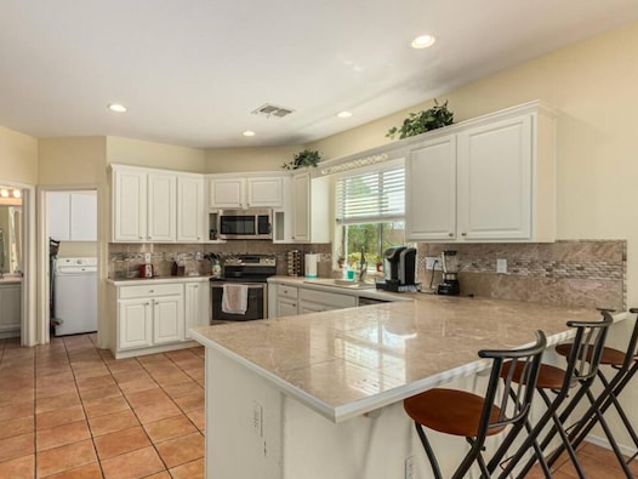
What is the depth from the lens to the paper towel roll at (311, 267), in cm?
474.6
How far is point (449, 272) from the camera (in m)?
3.24
